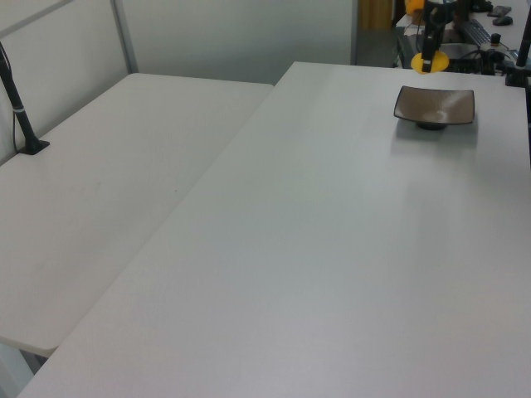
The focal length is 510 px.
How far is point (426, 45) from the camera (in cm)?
122.9
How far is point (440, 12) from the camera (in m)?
1.20
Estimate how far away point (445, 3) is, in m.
1.19
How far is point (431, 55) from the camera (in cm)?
124.4
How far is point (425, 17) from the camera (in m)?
1.23
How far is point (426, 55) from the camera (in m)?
1.26
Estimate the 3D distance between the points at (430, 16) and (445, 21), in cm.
3.7
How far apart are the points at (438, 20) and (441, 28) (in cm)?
5.9
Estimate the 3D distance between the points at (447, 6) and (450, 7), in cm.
0.8
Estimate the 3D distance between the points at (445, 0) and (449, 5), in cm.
3.3
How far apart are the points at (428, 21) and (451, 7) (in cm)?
5.9
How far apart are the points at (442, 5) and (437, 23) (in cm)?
4.3
